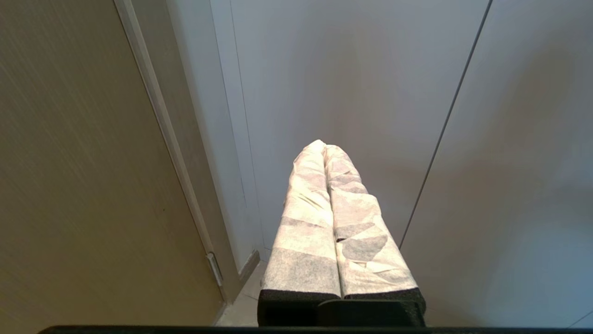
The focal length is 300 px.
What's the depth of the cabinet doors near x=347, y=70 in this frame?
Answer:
~601 millimetres
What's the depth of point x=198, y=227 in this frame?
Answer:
~824 millimetres
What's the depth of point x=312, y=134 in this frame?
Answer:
~736 millimetres
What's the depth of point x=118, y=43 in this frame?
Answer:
~465 millimetres
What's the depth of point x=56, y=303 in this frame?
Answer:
~489 millimetres
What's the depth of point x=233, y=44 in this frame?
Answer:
~659 millimetres
